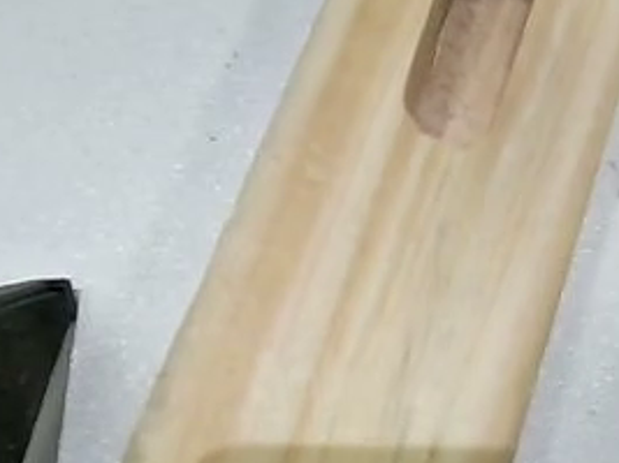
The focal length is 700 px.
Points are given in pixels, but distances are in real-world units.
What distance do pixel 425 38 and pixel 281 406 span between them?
48mm

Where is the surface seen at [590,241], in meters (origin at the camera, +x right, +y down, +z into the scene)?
(0.041, 0.001, 0.098)

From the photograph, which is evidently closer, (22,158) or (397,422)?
(397,422)

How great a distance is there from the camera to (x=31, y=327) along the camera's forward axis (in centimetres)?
8.4

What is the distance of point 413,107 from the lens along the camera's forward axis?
0.086 meters

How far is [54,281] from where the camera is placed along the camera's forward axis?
0.329 feet

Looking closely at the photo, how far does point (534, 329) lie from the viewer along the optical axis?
7.6 centimetres

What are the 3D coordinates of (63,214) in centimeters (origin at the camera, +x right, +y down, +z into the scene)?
(-3.4, -0.2, 10.3)

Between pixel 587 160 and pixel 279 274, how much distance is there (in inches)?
1.54

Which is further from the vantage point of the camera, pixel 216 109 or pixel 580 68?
pixel 216 109

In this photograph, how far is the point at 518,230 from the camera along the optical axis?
0.259 feet

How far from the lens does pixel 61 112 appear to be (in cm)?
10.8

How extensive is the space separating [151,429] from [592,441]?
56 millimetres

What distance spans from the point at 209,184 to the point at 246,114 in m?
0.012

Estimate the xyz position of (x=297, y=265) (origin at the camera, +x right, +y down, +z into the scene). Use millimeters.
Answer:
(-1, 4, 79)

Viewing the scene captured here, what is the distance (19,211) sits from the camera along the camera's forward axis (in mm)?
104

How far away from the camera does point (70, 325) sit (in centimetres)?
10.2

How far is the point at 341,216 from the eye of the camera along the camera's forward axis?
80mm

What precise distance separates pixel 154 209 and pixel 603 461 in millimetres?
71

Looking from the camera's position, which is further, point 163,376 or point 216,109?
point 216,109
